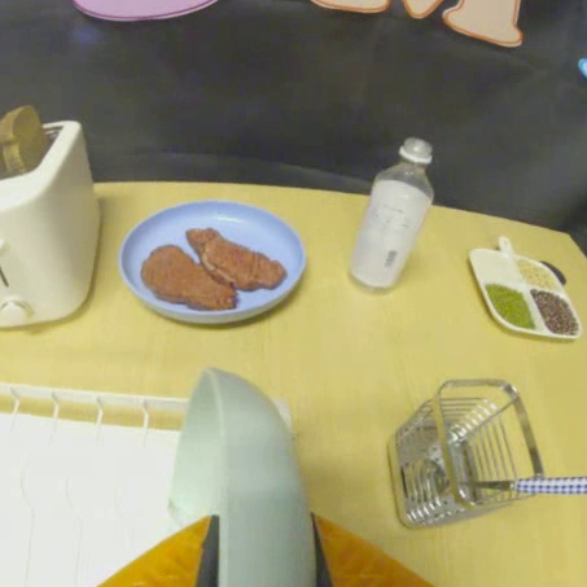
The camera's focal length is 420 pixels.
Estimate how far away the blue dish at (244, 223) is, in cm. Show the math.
Real size ≈ 20.2 cm
Edges: (119, 262), (305, 262)
Size in pixels = 305 - 119 = 186 px
Depth = focal length × real size / size in pixels = 420 × 20.2 / 186 = 45.6 cm
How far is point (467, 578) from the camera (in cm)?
27.4
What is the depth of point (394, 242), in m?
0.389
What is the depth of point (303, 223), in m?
0.528
